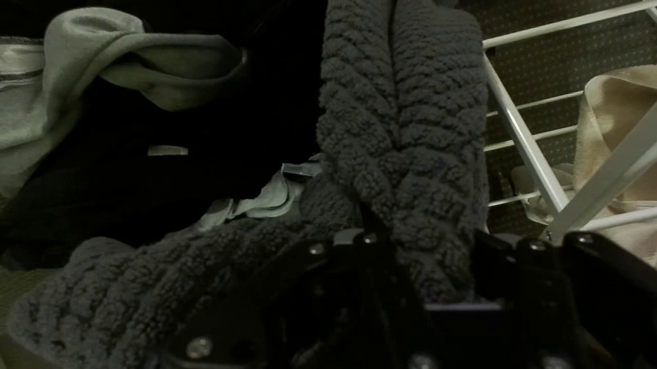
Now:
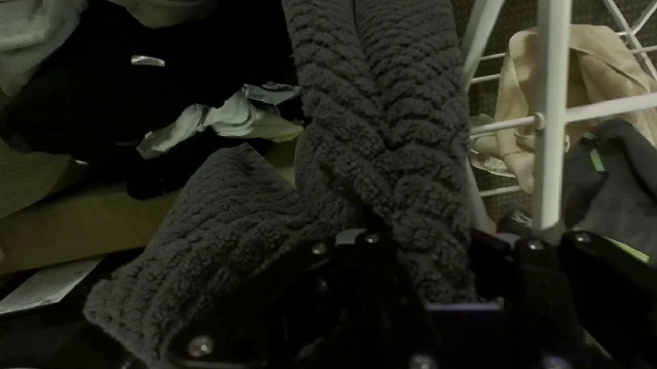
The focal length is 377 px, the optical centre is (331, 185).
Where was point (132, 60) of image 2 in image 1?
[149, 151]
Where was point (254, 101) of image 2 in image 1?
[291, 175]
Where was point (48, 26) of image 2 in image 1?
[46, 119]
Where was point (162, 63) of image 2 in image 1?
[184, 152]
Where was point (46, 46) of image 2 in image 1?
[45, 143]
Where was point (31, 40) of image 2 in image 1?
[26, 136]
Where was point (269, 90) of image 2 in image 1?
[308, 163]
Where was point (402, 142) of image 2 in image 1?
moved
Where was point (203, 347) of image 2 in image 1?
on the gripper
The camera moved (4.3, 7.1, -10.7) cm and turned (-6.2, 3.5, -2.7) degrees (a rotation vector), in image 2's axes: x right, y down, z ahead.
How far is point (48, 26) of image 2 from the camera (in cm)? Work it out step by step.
In image 1: (46, 119)
Lens distortion: small
Without the rotation = (46, 119) rotated by (6.2, -3.5, 2.7) degrees = (4, 56)
Disparity in x = 4 - 48 = -44 px
Pixels from centre = 4 - 331 = -327 px
Depth = (focal length × move right - pixels from centre × move ahead) / disparity = (377 × 4.3 - (-327) × (-10.7)) / (-44) = (1621.1 - 3498.9) / (-44) = -1877.8 / (-44) = 42.7 cm
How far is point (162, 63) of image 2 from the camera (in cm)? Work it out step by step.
In image 1: (184, 152)
Lens distortion: small
Without the rotation = (184, 152) rotated by (6.2, -3.5, 2.7) degrees = (157, 101)
Disparity in y = 101 - 63 = 38 px
Pixels from centre = 101 - 185 = -84 px
Depth = (focal length × move down - pixels from centre × move ahead) / disparity = (377 × 7.1 - (-84) × (-10.7)) / 38 = (2676.7 - 898.8) / 38 = 1777.9 / 38 = 46.8 cm
